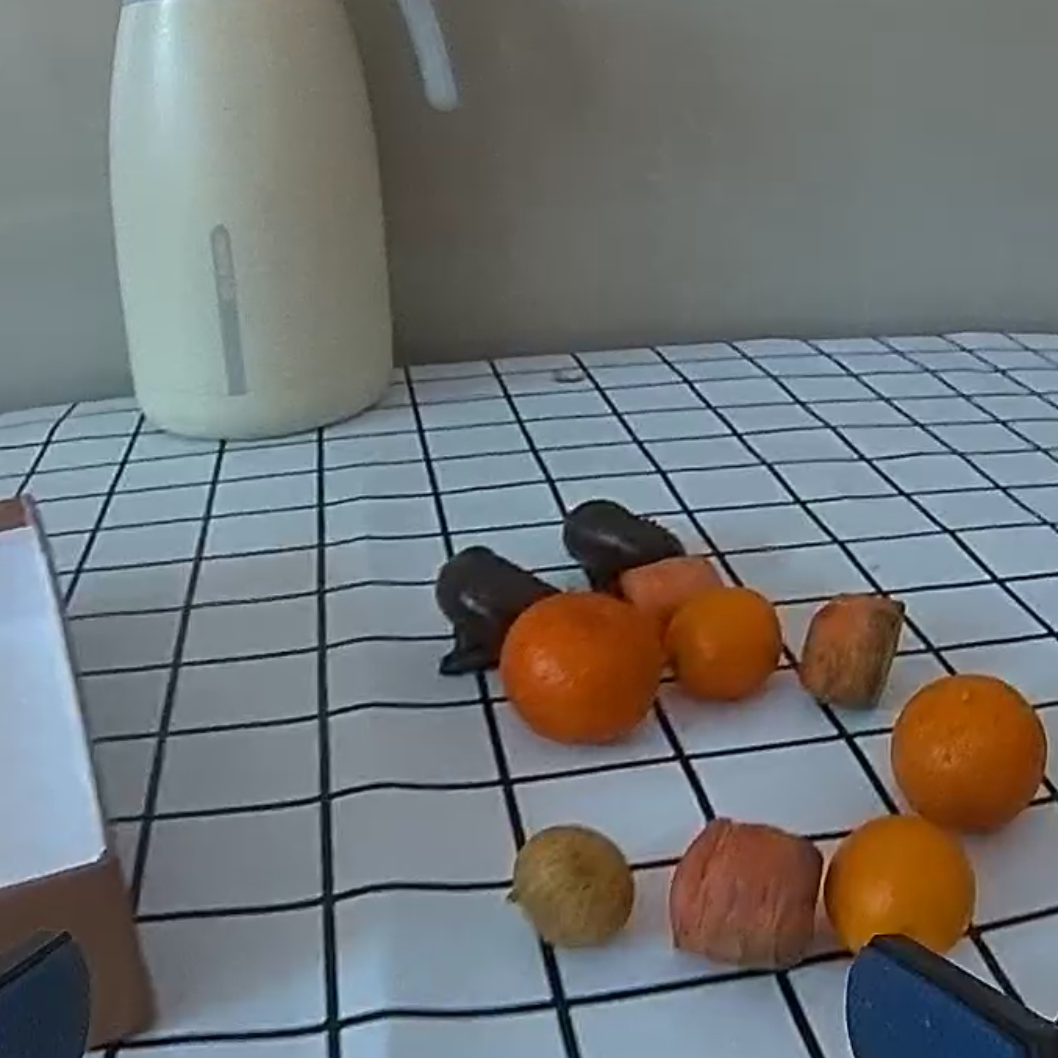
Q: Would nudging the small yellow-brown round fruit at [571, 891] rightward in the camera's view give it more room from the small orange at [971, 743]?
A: no
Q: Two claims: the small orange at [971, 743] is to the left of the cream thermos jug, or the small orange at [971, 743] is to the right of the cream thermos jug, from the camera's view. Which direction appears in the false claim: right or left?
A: left
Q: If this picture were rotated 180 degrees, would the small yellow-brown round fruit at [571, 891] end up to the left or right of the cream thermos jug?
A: left
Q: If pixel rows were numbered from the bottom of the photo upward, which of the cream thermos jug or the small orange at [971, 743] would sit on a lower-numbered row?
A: the small orange
